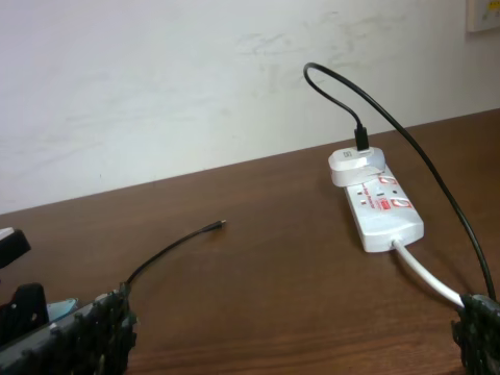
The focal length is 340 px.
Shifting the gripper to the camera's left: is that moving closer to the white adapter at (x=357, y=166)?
no

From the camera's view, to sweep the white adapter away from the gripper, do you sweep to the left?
no

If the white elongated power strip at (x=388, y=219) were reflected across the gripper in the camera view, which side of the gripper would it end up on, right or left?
left

